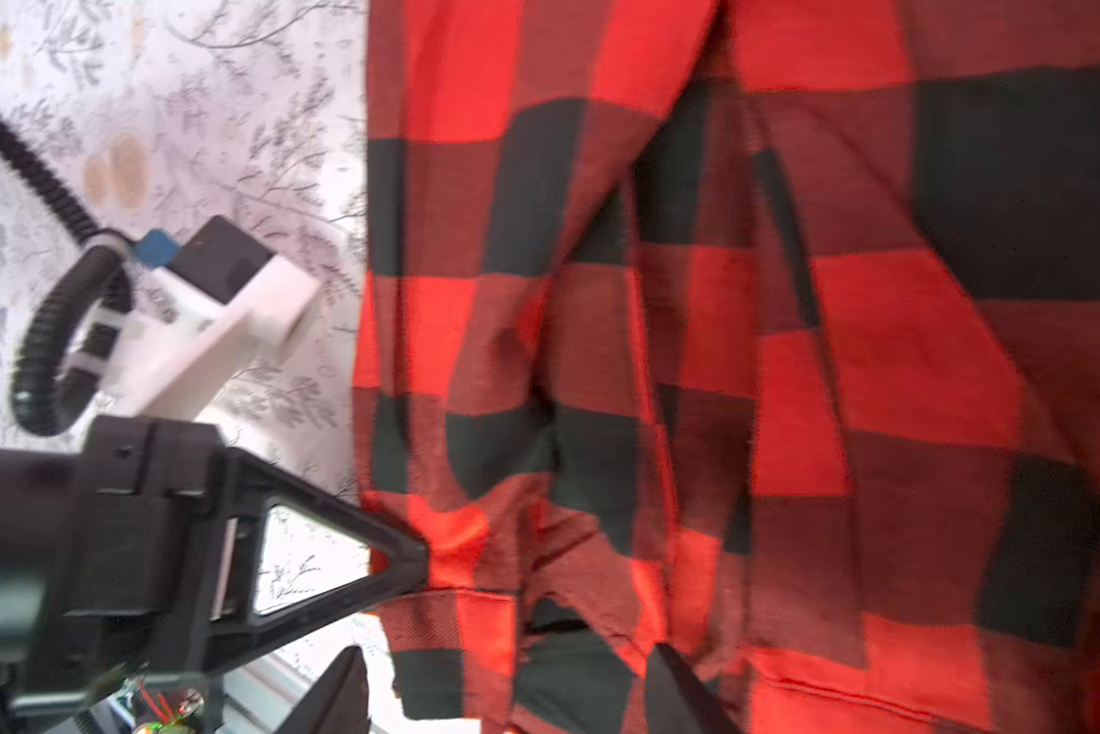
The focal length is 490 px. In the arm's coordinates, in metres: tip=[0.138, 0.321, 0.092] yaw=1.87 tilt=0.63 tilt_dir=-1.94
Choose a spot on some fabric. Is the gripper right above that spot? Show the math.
Fabric: pixel (784, 391)
Where the gripper would land: (607, 552)
Error right in the picture ≈ 0.046 m
Error up in the picture ≈ 0.050 m
Picture right, in the arm's axes = (cos(yaw), sin(yaw)) = (cos(1.87), sin(1.87)) = (-0.295, 0.956)
Picture up, in the arm's axes = (-sin(yaw), cos(yaw)) = (-0.956, -0.295)
Move = error right * picture right + error up * picture up = 0.046 * (-0.295, 0.956) + 0.050 * (-0.956, -0.295) = (-0.061, 0.029) m
Goal = tip + move = (0.138, 0.321) + (-0.061, 0.029) = (0.077, 0.350) m
Length of the move = sqrt((-0.061)^2 + 0.029^2) = 0.068 m
Lined up (within 0.02 m)? 0.068 >= 0.02, so no
